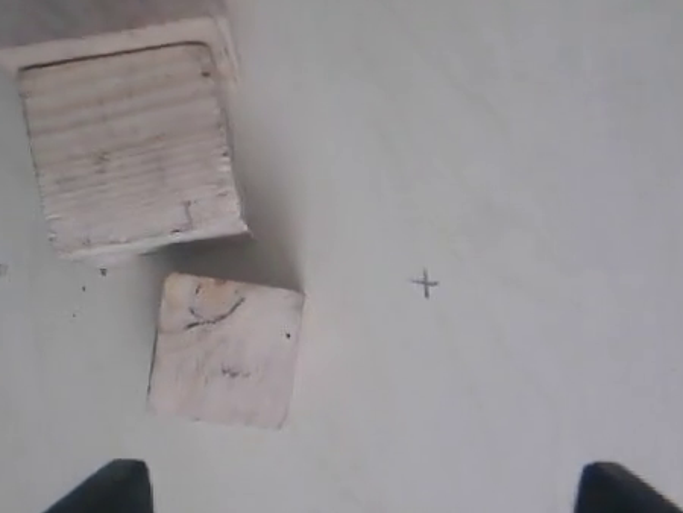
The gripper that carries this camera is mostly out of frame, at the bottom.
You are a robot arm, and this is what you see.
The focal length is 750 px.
- distance, fingertips to the smallest cube at x=228, y=337: 9 centimetres
- distance, fingertips to the small cube at x=129, y=140: 12 centimetres
